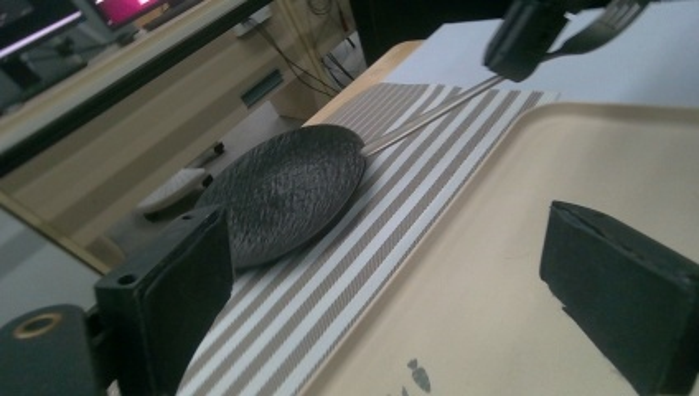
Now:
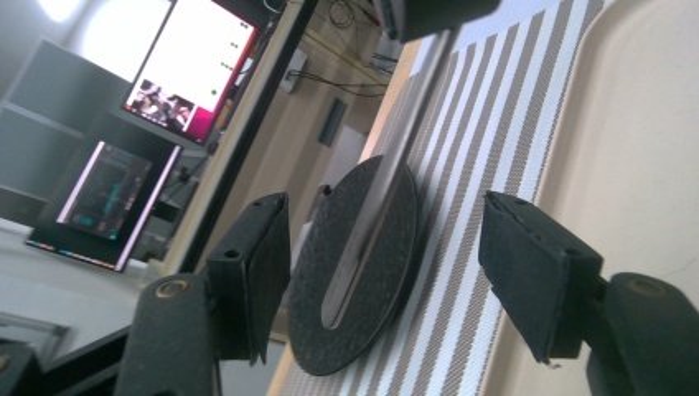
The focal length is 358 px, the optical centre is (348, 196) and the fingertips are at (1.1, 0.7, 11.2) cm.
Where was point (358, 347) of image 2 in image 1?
[267, 256]
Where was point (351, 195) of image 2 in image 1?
[295, 146]
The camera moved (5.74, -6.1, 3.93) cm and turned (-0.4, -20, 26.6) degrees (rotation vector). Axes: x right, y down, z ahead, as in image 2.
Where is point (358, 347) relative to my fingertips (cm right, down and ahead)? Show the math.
Same point in image 1: (267, 256)
Lens distortion: small
With the camera's turn undone = (267, 256) rotated by (0.4, 20, -26.6) degrees = (424, 254)
Disparity in y = 254 − 347 = -93 px
Pixels from centre = 254 − 196 = 58 px
Depth = (focal length × move down − pixels from centre × move ahead) ÷ disparity = (358 × (-6.1) − 58 × 3.93) ÷ (-93) = (-2183.8 − 227.94) ÷ (-93) = -2411.74 ÷ (-93) = 25.9 cm
Right of the camera = (x − centre x) × depth ÷ focal length = (358 − 348) × 25.9 ÷ 358 = 0.7 cm
Down from the camera = (y − centre y) × depth ÷ focal length = (347 − 196) × 25.9 ÷ 358 = 10.9 cm
From the fingertips = (right, down, depth) − fingertips = (0.7, 10.9, 25.9) − (1.1, 0.7, 11.2) = (-0.4, 10.2, 14.7) cm
Between the fingers? no
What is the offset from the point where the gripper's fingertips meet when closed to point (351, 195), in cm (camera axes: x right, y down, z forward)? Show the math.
Same point in image 1: (295, 146)
Lens distortion: small
With the camera's turn undone = (295, 146) rotated by (0.4, 20, -26.6) degrees = (399, 144)
Disparity in y = 144 − 195 = -51 px
Pixels from centre = 144 − 196 = -52 px
Depth = (focal length × move down − pixels from centre × move ahead) ÷ disparity = (358 × (-6.1) − (-52) × 3.93) ÷ (-51) = (-2183.8 − (-204.36)) ÷ (-51) = -1979.44 ÷ (-51) = 38.8 cm
Right of the camera = (x − centre x) × depth ÷ focal length = (351 − 348) × 38.8 ÷ 358 = 0.3 cm
Down from the camera = (y − centre y) × depth ÷ focal length = (195 − 196) × 38.8 ÷ 358 = -0.1 cm
From the fingertips = (right, down, depth) − fingertips = (0.3, -0.1, 38.8) − (1.1, 0.7, 11.2) = (-0.8, -0.8, 27.6) cm
Between the fingers? no
